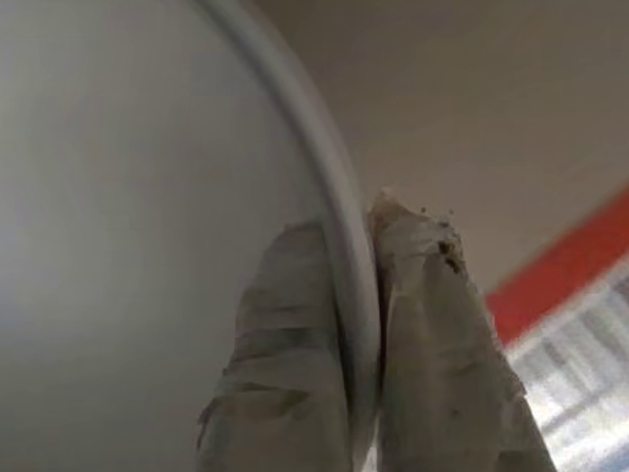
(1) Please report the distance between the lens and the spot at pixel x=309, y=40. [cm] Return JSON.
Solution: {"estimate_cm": 16.5}
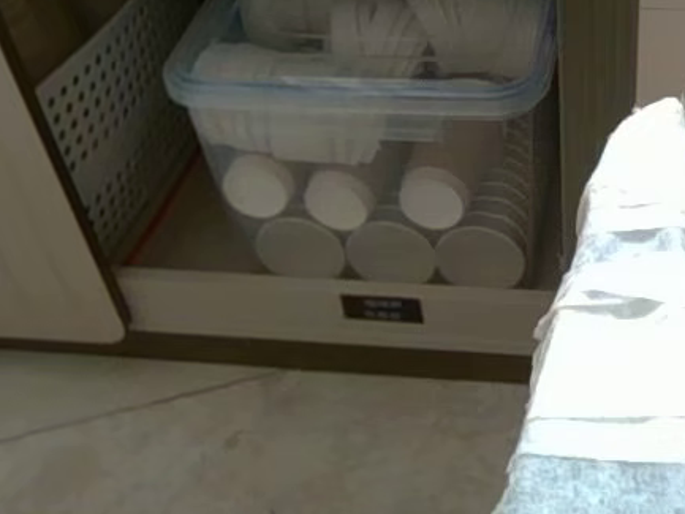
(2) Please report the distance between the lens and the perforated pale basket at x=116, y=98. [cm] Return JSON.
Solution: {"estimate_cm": 100.2}
